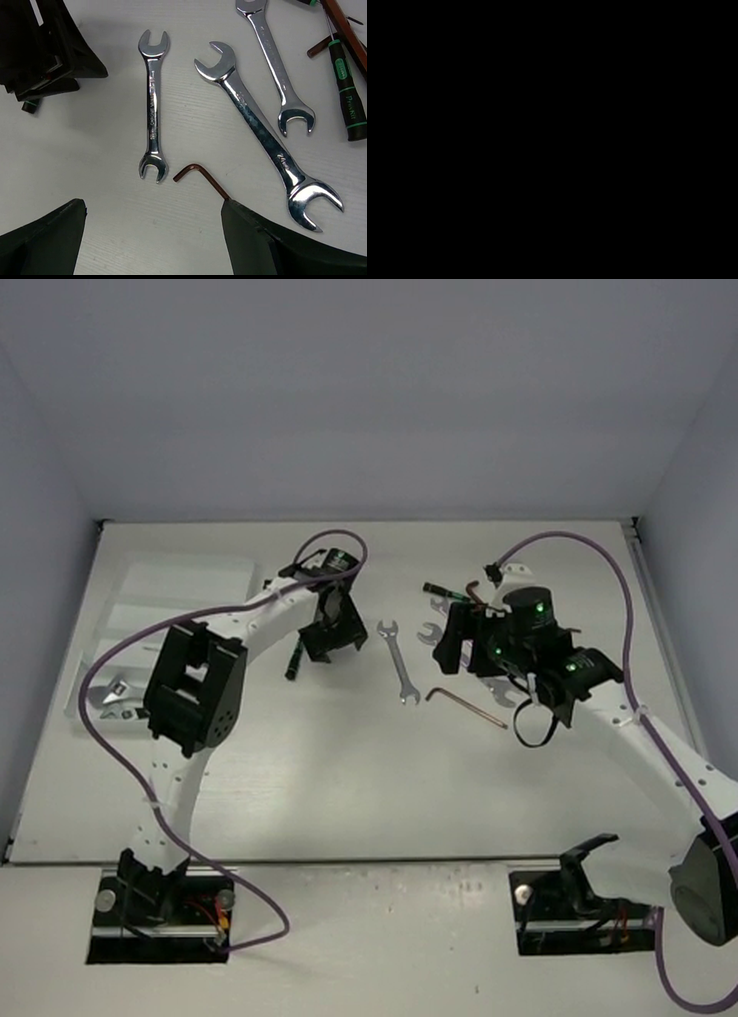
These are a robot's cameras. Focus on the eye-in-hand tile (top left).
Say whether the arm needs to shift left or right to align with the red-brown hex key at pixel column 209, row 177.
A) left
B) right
B)
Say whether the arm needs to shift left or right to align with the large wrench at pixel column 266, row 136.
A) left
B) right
B)
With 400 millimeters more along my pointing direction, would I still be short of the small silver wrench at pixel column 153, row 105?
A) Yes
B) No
B)
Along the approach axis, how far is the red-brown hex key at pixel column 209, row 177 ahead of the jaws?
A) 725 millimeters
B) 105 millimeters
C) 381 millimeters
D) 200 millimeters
B)
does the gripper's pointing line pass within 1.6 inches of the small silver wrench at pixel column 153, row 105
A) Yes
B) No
B)
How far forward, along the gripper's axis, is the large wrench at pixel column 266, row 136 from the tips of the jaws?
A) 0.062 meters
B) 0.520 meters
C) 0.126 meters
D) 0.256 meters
C)
